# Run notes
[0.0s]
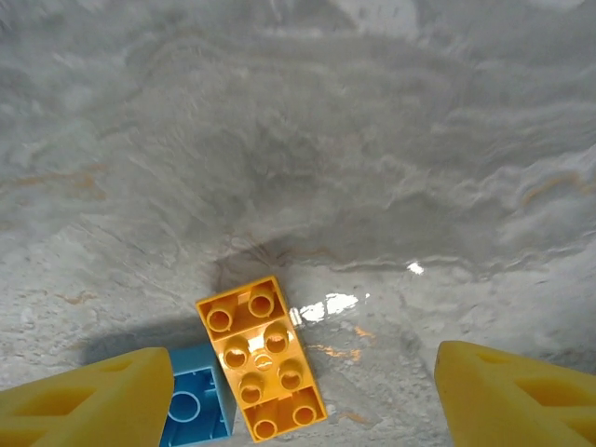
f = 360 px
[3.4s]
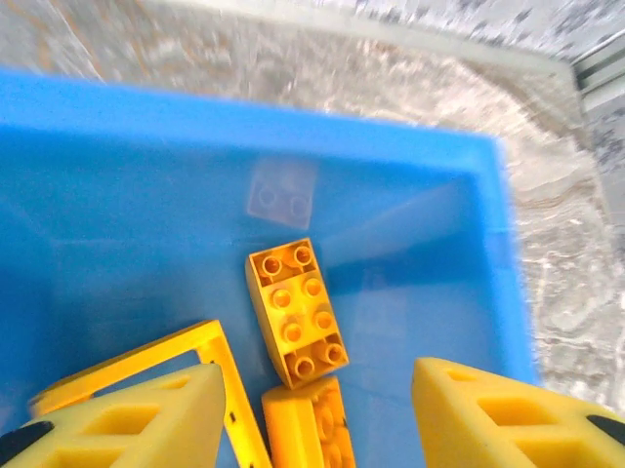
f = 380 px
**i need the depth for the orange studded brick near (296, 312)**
About 17.6 cm

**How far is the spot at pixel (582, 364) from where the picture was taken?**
About 28.0 cm

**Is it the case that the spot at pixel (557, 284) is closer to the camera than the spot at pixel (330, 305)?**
No

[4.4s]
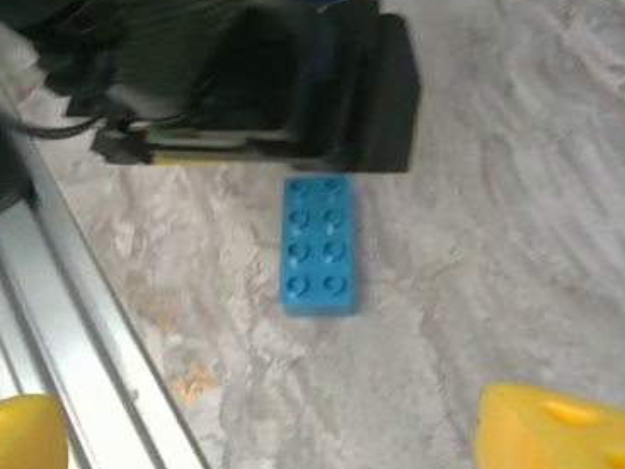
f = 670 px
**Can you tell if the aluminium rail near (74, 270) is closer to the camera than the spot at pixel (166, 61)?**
No

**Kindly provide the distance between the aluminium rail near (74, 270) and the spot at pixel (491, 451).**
About 28.5 cm

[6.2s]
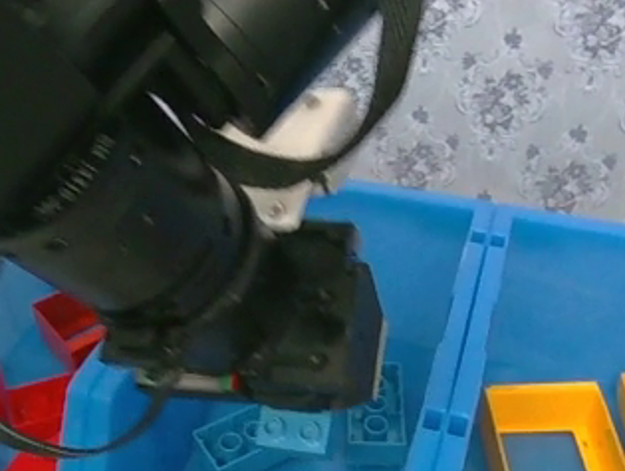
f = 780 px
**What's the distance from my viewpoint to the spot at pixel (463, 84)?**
About 58.8 cm

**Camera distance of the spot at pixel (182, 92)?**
About 19.1 cm

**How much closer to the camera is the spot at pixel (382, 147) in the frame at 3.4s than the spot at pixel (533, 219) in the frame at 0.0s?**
5.5 cm

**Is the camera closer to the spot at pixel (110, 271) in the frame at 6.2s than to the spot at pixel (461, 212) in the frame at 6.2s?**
Yes

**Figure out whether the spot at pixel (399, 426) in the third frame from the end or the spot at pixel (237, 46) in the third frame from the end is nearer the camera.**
The spot at pixel (399, 426) in the third frame from the end

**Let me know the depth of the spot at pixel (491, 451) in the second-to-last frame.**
About 9.4 cm

